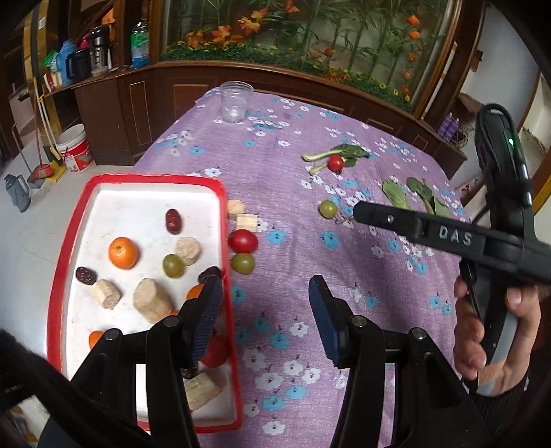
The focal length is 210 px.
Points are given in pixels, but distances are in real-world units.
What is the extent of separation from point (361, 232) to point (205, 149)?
31.4cm

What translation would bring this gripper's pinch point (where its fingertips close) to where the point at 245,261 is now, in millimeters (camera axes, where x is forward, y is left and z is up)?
(106, 21, -5)

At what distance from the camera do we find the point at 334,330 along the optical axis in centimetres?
7.1

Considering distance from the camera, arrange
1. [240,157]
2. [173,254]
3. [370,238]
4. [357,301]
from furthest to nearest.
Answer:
1. [240,157]
2. [370,238]
3. [357,301]
4. [173,254]

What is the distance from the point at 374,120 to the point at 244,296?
1.481 m

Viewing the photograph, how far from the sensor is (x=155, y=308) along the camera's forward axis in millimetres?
167

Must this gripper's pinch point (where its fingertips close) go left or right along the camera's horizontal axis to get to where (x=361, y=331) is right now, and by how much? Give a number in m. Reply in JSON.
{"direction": "right", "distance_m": 0.037}

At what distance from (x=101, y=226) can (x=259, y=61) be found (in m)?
1.249

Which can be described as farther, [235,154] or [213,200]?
[235,154]

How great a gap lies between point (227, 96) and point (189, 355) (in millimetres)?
469

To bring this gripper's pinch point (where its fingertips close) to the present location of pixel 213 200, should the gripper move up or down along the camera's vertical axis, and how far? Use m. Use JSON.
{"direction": "up", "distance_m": 0.071}

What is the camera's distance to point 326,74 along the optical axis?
3.357 feet

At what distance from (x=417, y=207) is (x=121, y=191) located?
582 millimetres

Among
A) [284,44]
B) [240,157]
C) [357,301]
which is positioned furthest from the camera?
[284,44]

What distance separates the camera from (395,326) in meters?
0.227

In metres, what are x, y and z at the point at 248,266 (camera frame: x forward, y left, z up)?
(0.236, 0.019, -0.045)

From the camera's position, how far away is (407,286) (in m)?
0.269

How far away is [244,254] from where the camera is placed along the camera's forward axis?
0.242 metres

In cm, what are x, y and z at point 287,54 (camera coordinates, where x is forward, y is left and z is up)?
(96.2, -13.2, 102.8)

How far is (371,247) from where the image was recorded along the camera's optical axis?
0.987 ft

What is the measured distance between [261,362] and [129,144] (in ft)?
5.232

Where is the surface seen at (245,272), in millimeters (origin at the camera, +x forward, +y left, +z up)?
(237, 23, -53)

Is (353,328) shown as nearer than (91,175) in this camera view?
Yes

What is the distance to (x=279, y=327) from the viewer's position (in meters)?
0.214

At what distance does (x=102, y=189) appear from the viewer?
24.8 cm

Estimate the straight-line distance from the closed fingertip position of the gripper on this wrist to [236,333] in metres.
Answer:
0.110

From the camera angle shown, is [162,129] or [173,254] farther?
[162,129]
